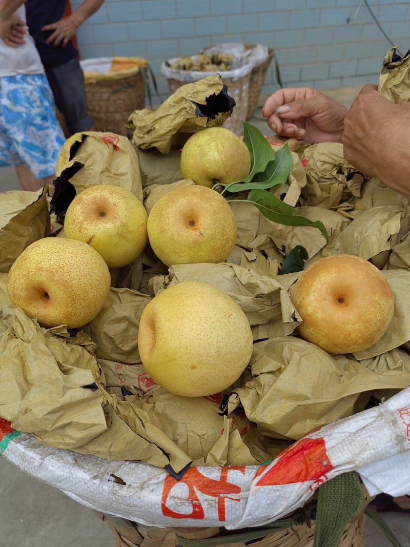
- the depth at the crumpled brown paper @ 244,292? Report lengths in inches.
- Looks like 21.6 inches.
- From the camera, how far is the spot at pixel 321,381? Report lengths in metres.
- 0.505 metres or so.
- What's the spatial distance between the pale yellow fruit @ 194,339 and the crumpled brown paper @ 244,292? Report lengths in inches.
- Around 3.4 inches, point to point.
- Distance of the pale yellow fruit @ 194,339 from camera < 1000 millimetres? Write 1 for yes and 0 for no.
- 1
